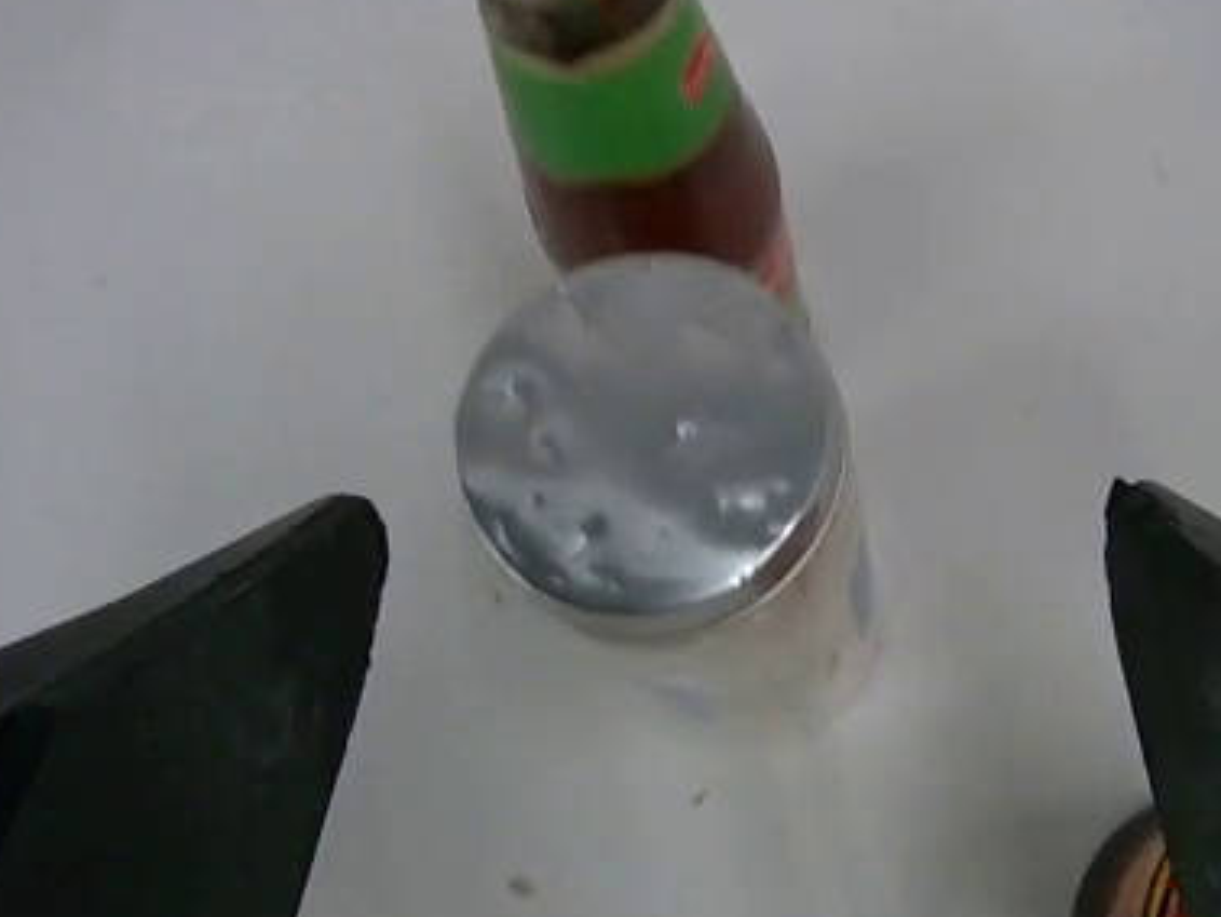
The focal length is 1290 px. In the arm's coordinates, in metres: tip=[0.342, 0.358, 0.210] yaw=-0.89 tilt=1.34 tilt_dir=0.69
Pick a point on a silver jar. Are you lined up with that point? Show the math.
Silver jar: at (659, 448)
Where the gripper would land if it went straight down: (766, 604)
Error right in the picture ≈ -0.014 m
Error up in the picture ≈ 0.022 m
Picture right, in the arm's axes = (cos(yaw), sin(yaw)) = (cos(-0.89), sin(-0.89)) = (0.629, -0.777)
Picture up, in the arm's axes = (-sin(yaw), cos(yaw)) = (0.777, 0.629)
Move = error right * picture right + error up * picture up = -0.014 * (0.629, -0.777) + 0.022 * (0.777, 0.629) = (0.008, 0.025) m
New position = tip + move = (0.342, 0.358) + (0.008, 0.025) = (0.350, 0.383) m
Length of the move = sqrt(0.008^2 + 0.025^2) = 0.026 m
Lined up (within 0.02 m)? 0.026 >= 0.02, so no
